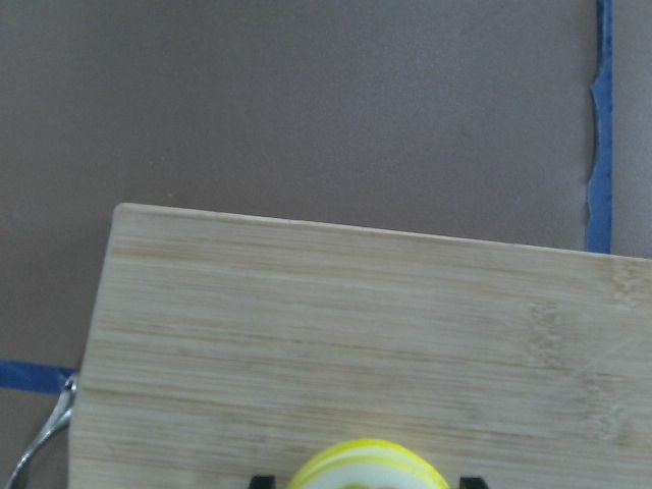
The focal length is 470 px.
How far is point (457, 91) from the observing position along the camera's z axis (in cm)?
20.1

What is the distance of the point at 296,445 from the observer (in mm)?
156

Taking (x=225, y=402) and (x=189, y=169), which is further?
(x=189, y=169)

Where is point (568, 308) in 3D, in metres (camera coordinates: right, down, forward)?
(0.085, 0.023, 0.166)

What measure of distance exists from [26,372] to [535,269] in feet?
0.63

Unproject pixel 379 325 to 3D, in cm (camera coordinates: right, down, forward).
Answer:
(1.8, 2.9, 16.3)

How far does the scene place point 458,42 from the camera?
0.672 ft

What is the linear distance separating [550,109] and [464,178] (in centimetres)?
4.9

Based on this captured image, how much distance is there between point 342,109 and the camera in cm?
19.8

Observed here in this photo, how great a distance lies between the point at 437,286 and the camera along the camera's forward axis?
16.6 cm

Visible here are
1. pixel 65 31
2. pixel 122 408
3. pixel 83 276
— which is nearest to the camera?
pixel 122 408

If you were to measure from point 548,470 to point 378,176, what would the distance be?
0.397 ft

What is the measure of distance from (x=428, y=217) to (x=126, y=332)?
0.12m

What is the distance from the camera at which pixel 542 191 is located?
7.57 inches

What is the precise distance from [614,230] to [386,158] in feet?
0.32

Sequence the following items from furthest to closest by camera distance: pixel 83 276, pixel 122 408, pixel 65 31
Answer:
pixel 65 31
pixel 83 276
pixel 122 408

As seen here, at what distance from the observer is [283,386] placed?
0.523 ft

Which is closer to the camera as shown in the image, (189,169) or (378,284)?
(378,284)

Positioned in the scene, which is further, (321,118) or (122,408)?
(321,118)

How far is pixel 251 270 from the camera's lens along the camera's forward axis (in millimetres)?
167

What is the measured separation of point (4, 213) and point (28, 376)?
0.07 meters

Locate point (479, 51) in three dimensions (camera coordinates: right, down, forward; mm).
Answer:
(66, -83, 204)

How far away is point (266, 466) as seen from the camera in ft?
0.51
